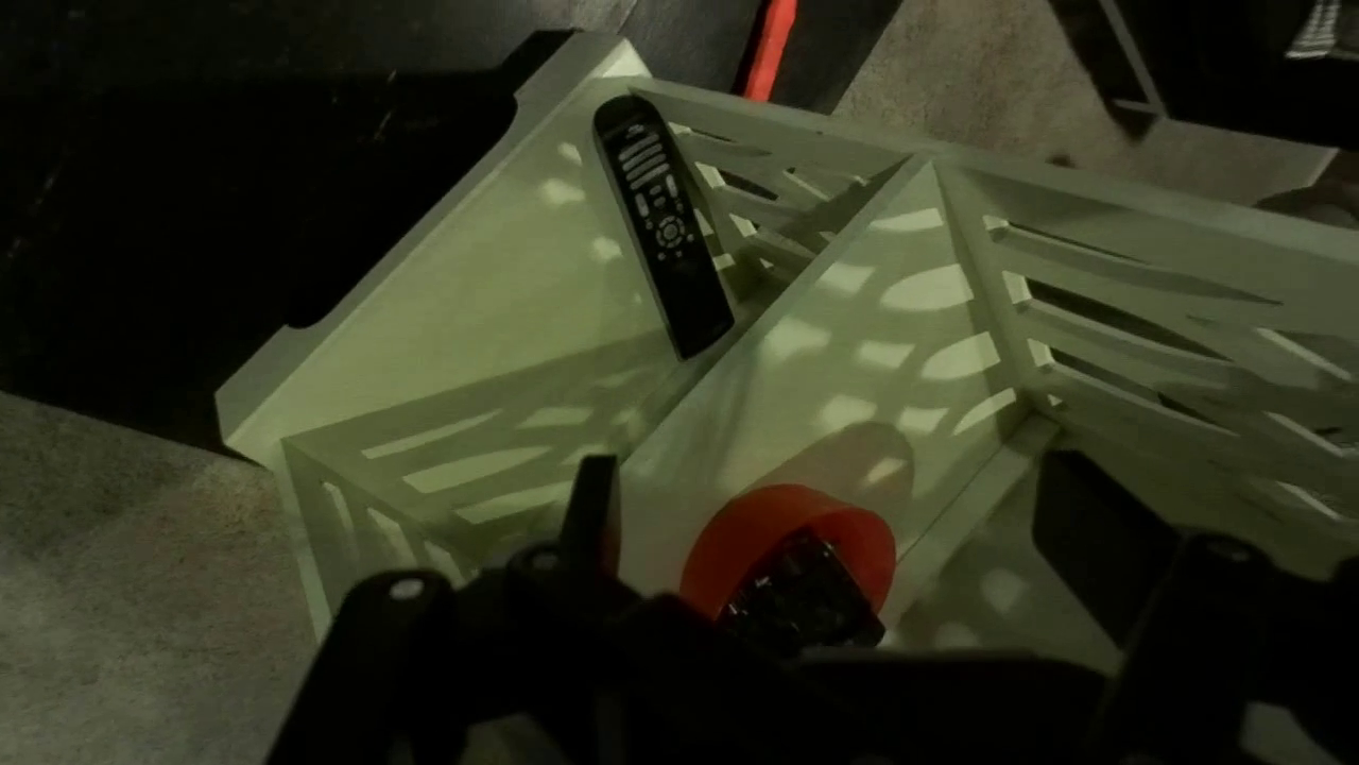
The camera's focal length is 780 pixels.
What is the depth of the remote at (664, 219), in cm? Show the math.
Physical span ≈ 22.8 cm
Edge pixels: (619, 96), (712, 346)
Span in pixels = √((712 - 619)² + (346 - 96)²) = 267 px
Depth = focal length × physical span / span in pixels = 780 × 22.8 / 267 = 66.6 cm
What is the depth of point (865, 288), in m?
0.37
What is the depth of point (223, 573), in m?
1.14
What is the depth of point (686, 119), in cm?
54.6
